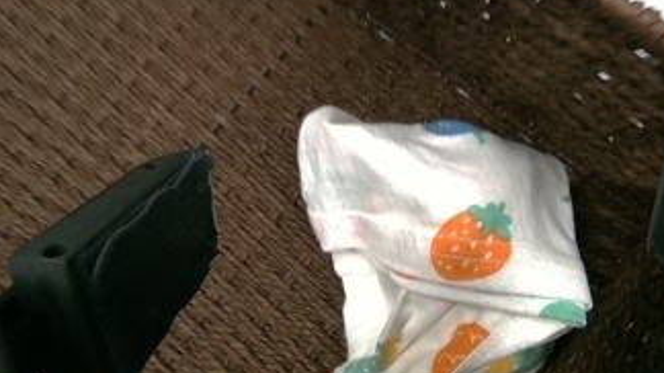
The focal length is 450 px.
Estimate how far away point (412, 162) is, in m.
0.155
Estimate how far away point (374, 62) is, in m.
0.215
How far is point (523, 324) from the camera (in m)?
0.141
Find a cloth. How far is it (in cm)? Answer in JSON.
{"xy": [437, 199], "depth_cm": 15.0}
